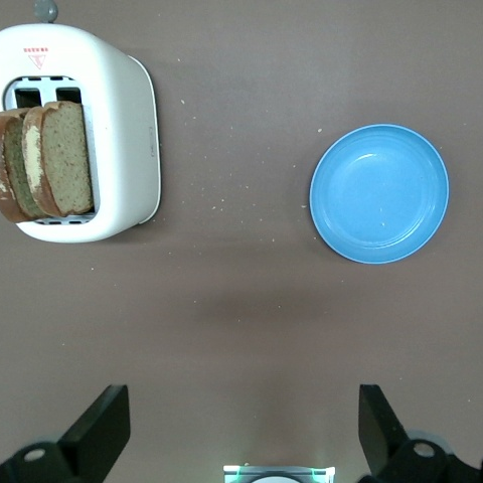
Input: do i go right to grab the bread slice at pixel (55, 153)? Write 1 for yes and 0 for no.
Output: 0
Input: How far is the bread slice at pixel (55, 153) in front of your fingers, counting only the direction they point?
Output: about 202mm
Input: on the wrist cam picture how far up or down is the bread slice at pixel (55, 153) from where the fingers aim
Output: 130mm up
